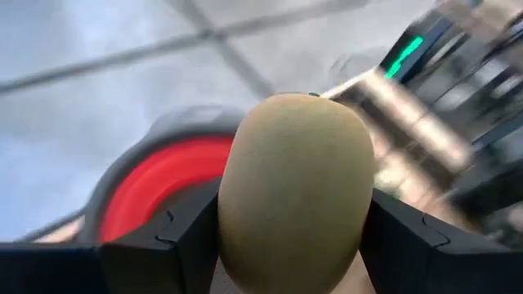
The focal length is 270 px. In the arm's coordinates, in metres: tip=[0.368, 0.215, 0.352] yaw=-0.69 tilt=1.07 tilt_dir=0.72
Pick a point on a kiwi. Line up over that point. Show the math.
Kiwi: pixel (297, 193)
Where the gripper would land: (287, 195)
Offset right in the picture ≈ -0.008 m (measured parallel to the ground, though from here the point appears right of the landing spot)
Offset up in the picture ≈ -0.017 m
Picture right, in the arm's axes = (cos(yaw), sin(yaw)) = (cos(-0.69), sin(-0.69)) = (0.771, -0.637)
Picture up, in the arm's axes = (-sin(yaw), cos(yaw)) = (0.637, 0.771)
Move = offset right · picture right + offset up · picture up = -0.008 · (0.771, -0.637) + (-0.017) · (0.637, 0.771) = (-0.017, -0.008) m
New position = tip + move = (0.368, 0.215) + (-0.017, -0.008) = (0.351, 0.207) m
Distance to move = √((-0.017)² + (-0.008)²) = 0.019 m
Lined up to begin with (within 0.02 m)? 0.019 < 0.02, so yes
